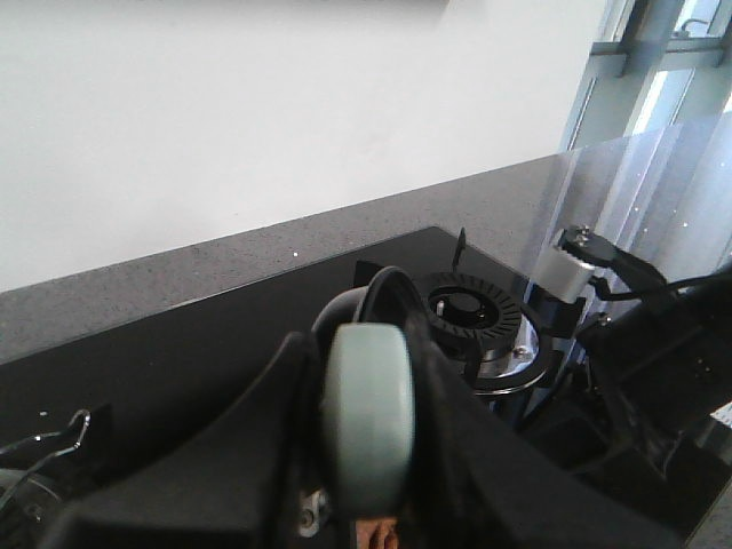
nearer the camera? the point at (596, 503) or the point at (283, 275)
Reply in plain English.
The point at (596, 503), it seems.
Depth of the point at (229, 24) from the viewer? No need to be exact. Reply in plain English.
Depth: 533mm.
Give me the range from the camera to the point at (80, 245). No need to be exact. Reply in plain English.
543mm from the camera.
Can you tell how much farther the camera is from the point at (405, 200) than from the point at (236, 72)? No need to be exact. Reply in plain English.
Just about 265mm.
